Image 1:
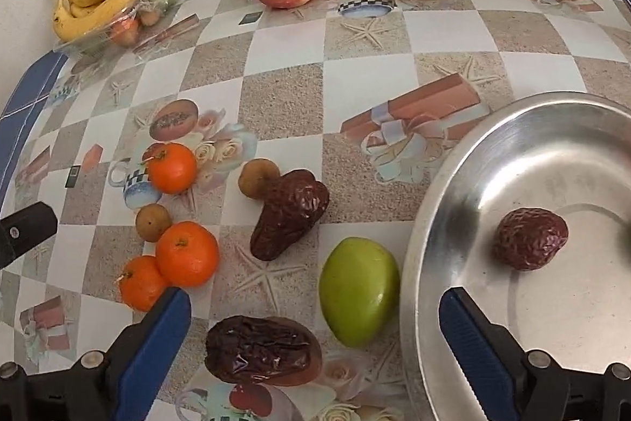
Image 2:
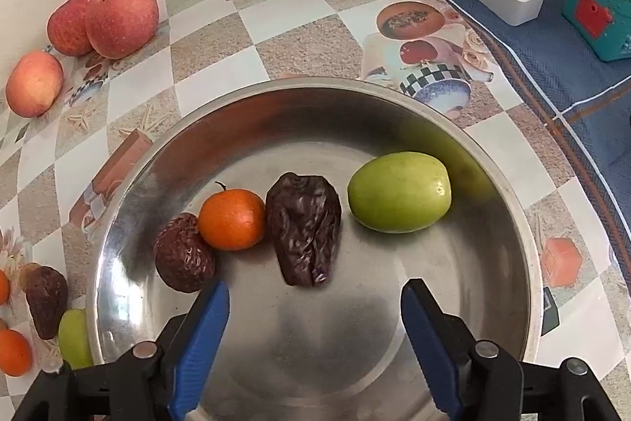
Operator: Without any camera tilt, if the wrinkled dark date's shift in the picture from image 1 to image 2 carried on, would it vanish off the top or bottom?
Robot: top
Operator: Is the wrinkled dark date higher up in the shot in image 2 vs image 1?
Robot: yes
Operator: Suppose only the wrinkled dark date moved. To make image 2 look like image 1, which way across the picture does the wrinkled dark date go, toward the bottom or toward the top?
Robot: toward the bottom
